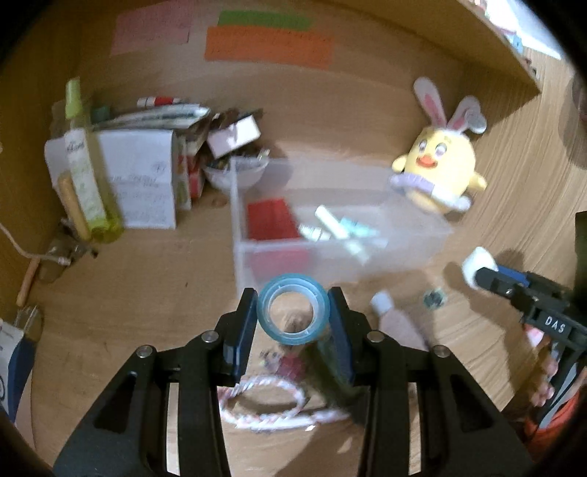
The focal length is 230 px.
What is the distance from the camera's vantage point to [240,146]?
314mm

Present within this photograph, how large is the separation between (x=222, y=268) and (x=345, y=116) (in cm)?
33.6

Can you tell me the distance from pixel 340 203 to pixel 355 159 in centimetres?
13.9

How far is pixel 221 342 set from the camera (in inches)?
2.85

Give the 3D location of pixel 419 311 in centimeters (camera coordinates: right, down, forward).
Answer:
(14.8, 8.7, 22.5)

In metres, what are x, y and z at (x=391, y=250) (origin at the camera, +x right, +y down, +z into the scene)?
(0.101, 0.013, 0.218)

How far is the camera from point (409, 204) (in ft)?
0.995

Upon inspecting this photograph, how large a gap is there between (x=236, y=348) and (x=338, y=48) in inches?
16.63

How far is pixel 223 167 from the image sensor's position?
11.88 inches

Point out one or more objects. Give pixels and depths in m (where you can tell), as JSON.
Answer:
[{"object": "white bowl", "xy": [249, 175], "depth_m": 0.290}, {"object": "clear plastic bin", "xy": [330, 224]}, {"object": "green spray bottle", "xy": [86, 173]}, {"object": "blue tape roll", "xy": [292, 310], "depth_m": 0.212}, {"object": "red box", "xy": [270, 218], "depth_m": 0.281}, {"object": "pink tube", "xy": [394, 319], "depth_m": 0.191}]

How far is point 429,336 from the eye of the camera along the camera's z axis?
19.9 cm

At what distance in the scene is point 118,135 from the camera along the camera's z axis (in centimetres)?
17.5

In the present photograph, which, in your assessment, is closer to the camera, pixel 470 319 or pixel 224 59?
pixel 470 319

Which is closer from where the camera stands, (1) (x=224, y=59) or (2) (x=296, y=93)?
(1) (x=224, y=59)

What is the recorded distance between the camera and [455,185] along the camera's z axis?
316 mm

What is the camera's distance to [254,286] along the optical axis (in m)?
0.202

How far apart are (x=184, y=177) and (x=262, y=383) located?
0.265m

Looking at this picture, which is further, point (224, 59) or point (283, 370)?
point (224, 59)
